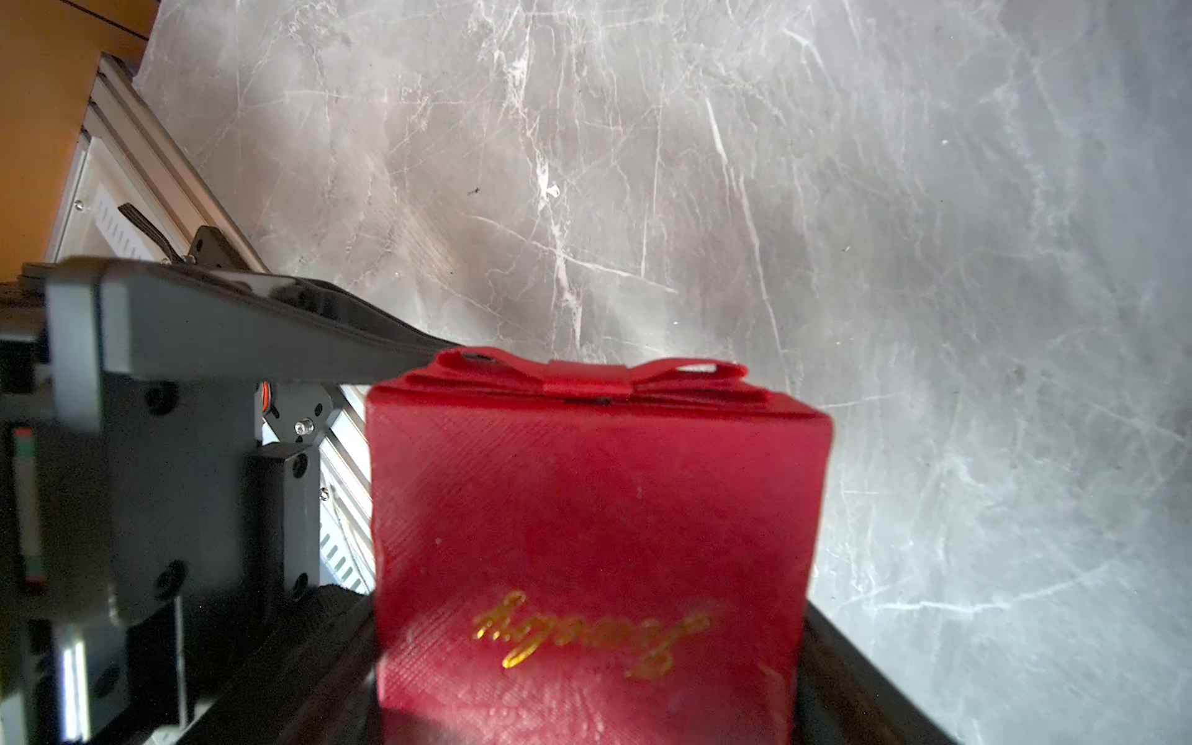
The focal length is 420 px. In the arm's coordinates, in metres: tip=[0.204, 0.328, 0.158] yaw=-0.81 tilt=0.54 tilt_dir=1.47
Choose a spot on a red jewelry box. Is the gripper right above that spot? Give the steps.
Red jewelry box: at (598, 503)
Spot straight below the gripper: (585, 601)
Gap right in the picture ≈ 0.009 m
Gap up in the picture ≈ 0.030 m
Picture right, in the arm's axes = (cos(yaw), sin(yaw)) = (cos(-0.81), sin(-0.81)) = (0.689, -0.724)
Picture up, in the arm's axes = (-sin(yaw), cos(yaw)) = (0.724, 0.689)
Move = gap right × picture right + gap up × picture up = 0.009 × (0.689, -0.724) + 0.030 × (0.724, 0.689) = (0.028, 0.014) m
New position = tip + move = (0.204, 0.328) + (0.028, 0.014) = (0.232, 0.342) m
Length of the move = √(0.028² + 0.014²) = 0.031 m
Lined up (within 0.02 m)? 0.031 ≥ 0.02, so no
